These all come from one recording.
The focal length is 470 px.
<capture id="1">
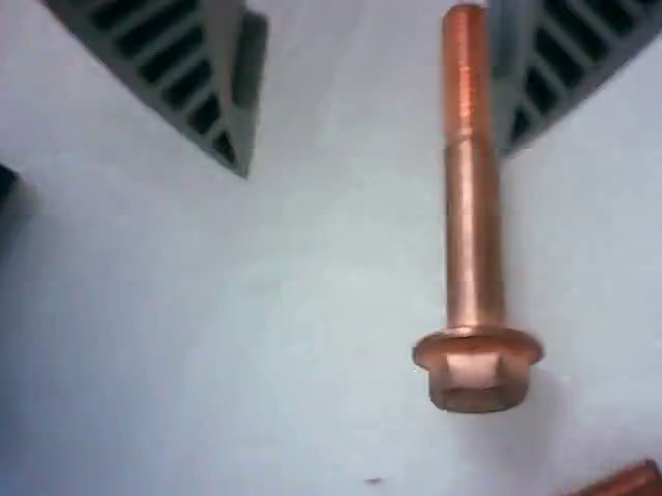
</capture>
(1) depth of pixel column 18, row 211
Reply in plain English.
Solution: Estimated at 164 millimetres.
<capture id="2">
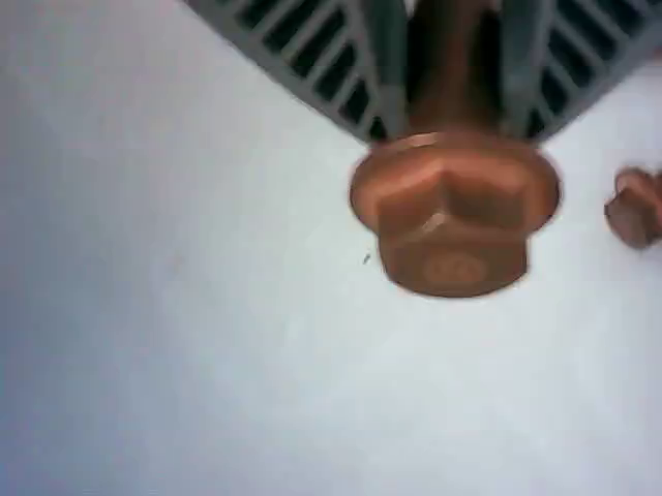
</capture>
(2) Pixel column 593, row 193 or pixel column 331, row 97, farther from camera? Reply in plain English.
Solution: It would be pixel column 593, row 193.
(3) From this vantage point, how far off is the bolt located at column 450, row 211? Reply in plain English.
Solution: That's 65 millimetres.
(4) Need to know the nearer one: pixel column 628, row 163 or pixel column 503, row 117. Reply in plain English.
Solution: Looks like pixel column 503, row 117.
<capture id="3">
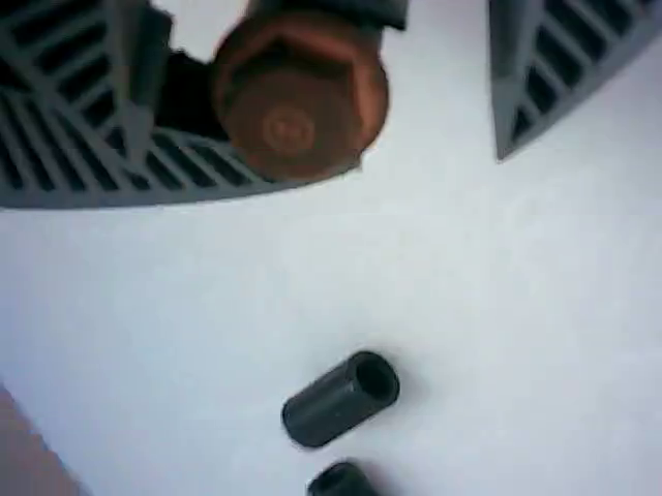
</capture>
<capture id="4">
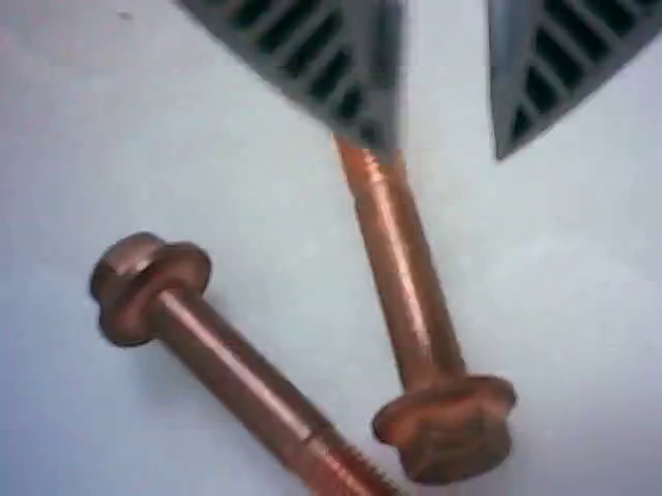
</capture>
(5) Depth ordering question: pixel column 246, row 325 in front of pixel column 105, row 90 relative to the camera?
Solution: No
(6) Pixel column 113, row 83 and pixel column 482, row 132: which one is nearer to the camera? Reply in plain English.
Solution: The nearer one is pixel column 113, row 83.
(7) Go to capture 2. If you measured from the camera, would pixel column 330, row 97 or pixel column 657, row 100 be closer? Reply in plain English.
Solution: That's pixel column 330, row 97.
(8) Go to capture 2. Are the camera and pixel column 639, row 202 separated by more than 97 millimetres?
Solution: Yes
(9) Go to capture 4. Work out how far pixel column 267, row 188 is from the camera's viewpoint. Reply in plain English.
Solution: About 161 millimetres from the camera.
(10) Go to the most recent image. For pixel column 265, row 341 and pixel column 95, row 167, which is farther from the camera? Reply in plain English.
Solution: That would be pixel column 265, row 341.
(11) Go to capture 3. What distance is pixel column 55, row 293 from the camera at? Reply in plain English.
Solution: Looks like 186 millimetres.
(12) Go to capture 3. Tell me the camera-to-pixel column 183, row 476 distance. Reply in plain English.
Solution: I'd estimate 177 millimetres.
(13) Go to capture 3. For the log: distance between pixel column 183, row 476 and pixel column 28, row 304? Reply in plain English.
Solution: Approximately 88 millimetres.
